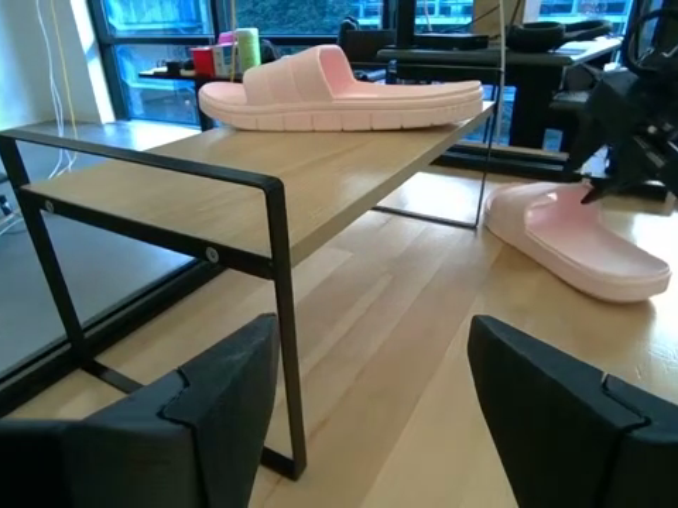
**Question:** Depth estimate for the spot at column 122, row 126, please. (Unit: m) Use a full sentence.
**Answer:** The spot at column 122, row 126 has a depth from the camera of 4.379 m.

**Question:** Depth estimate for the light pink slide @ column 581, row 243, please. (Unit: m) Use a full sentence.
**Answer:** The light pink slide @ column 581, row 243 has a depth from the camera of 0.459 m.

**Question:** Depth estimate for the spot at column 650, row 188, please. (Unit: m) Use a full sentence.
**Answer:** The spot at column 650, row 188 has a depth from the camera of 0.612 m.

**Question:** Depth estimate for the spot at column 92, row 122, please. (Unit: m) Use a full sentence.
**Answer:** The spot at column 92, row 122 has a depth from the camera of 4.363 m.

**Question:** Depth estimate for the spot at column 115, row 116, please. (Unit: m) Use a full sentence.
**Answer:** The spot at column 115, row 116 has a depth from the camera of 4.487 m.

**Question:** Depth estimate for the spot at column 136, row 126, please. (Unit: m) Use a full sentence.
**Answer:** The spot at column 136, row 126 has a depth from the camera of 4.365 m.

